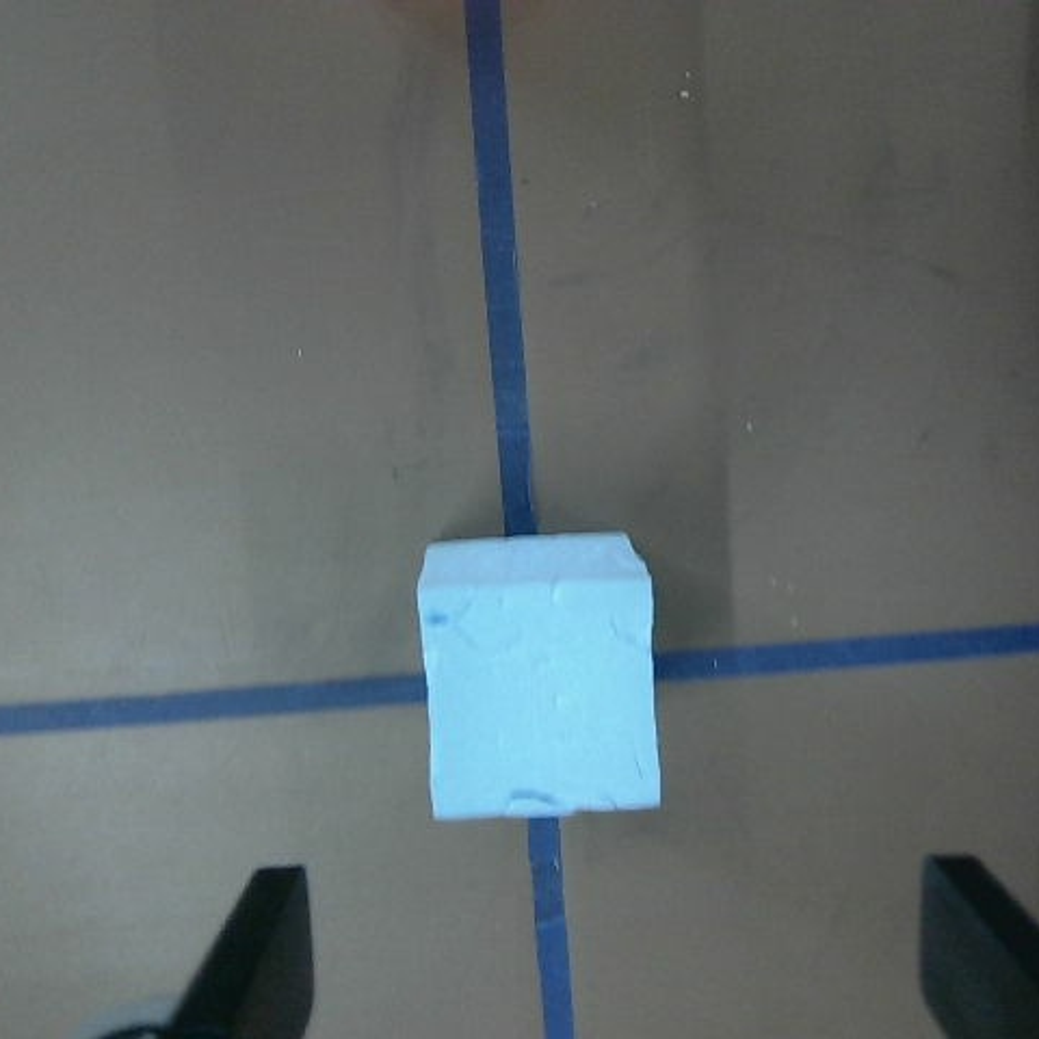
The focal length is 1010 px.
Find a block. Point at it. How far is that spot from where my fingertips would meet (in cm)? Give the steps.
Where the fingertips would meet: at (608, 882), depth ≈ 16.0 cm
Block: at (533, 622), depth ≈ 25.2 cm
Forward = object depth - fingertip depth = 25.2 - 16.0 = 9.2 cm
Right of the fingertips ≈ -1.2 cm
Down from the fingertips ≈ -3.2 cm
Distance = √(forward² + right² + down²) = √(9.2² + (-1.2)² + (-3.2)²) = 9.8 cm
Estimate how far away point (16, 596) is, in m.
0.31
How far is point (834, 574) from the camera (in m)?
0.31
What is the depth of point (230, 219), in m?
0.29
